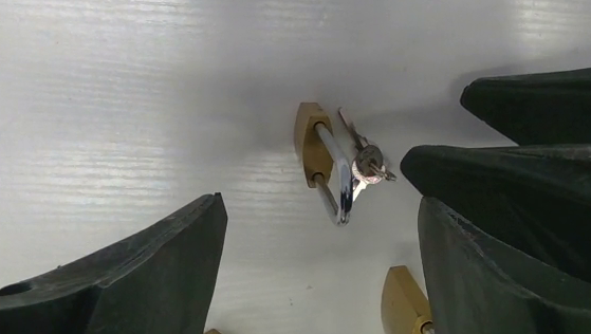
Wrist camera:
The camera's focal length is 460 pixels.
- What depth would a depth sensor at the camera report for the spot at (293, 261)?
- 224 mm
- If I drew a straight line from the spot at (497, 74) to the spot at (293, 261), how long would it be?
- 130 mm
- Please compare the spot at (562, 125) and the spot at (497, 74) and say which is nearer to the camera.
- the spot at (562, 125)
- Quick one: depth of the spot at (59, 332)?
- 66 mm
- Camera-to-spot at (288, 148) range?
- 203 mm
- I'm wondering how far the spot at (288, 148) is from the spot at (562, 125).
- 113 mm
